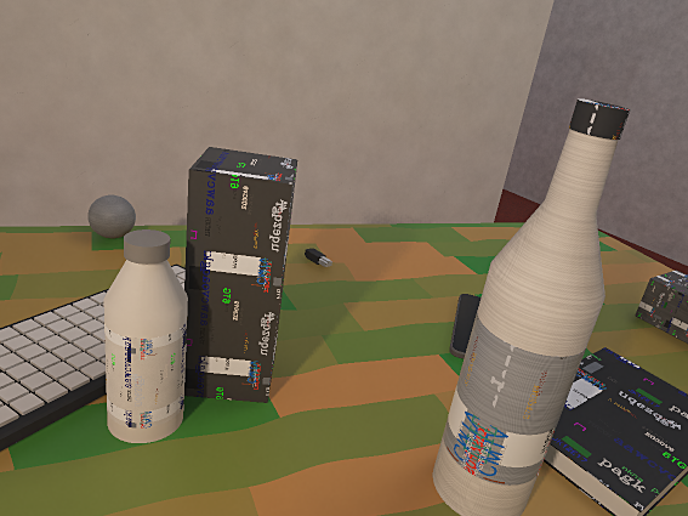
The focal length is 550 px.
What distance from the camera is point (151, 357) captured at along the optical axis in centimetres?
40.0

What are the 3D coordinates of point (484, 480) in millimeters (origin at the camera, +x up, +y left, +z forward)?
(-158, -100, 386)

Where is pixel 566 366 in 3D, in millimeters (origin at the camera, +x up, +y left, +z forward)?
(-69, -143, 346)

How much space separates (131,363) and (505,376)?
26.0cm

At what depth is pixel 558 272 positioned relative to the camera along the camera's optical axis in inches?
12.79

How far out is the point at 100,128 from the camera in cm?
98.7

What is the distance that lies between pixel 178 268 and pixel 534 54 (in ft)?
3.276

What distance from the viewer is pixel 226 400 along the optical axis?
1.599ft

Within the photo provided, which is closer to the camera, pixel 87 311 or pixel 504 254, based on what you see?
pixel 504 254

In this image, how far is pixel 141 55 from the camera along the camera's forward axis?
37.81 inches

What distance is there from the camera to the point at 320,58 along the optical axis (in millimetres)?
1075

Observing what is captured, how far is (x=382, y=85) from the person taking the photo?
1147 mm

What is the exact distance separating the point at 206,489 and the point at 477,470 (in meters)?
0.193

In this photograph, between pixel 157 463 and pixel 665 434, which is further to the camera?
pixel 665 434

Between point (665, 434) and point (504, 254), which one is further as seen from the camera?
point (665, 434)

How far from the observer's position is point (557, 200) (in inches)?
12.90

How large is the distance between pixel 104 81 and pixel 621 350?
0.907 m
